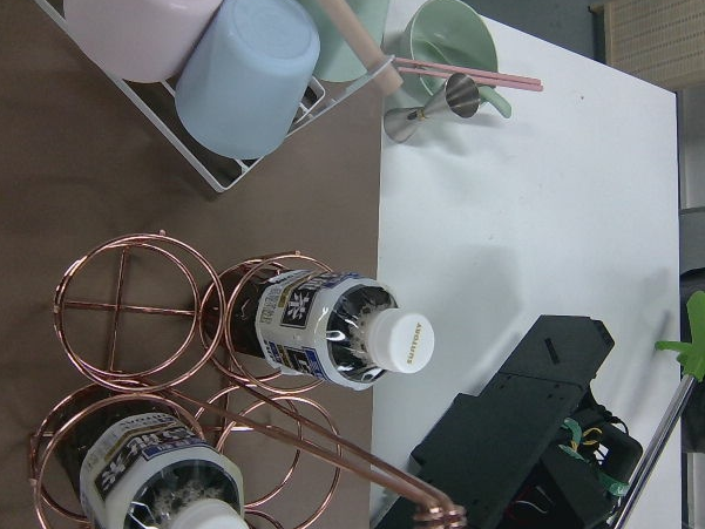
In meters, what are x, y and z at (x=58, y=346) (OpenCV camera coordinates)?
(-0.202, 0.056, 0.373)

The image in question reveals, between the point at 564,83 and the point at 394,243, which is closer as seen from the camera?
the point at 394,243

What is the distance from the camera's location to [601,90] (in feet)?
2.802

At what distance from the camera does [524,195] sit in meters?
0.754

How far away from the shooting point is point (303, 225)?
471 mm

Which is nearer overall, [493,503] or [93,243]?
[93,243]

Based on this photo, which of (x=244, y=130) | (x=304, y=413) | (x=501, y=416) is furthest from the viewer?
(x=501, y=416)

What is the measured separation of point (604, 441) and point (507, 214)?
0.313 meters

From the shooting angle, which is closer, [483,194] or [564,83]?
[483,194]

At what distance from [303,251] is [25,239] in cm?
20.6

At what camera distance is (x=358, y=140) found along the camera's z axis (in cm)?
50.4

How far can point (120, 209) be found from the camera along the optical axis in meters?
0.398

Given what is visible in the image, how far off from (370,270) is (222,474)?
0.925ft

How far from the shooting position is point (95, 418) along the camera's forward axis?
12.51 inches

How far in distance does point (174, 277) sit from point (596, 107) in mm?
716

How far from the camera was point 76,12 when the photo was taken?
0.300 metres

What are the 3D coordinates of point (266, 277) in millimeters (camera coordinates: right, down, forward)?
(-56, 8, 356)

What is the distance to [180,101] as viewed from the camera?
338 millimetres

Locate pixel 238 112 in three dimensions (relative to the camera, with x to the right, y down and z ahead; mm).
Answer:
(-66, -88, 316)

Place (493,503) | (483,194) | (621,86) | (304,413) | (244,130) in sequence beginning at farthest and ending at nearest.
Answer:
(621,86) > (483,194) > (493,503) > (304,413) > (244,130)

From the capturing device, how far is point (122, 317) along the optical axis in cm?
39.5

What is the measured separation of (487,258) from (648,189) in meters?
0.381

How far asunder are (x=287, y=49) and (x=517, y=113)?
1.768 feet
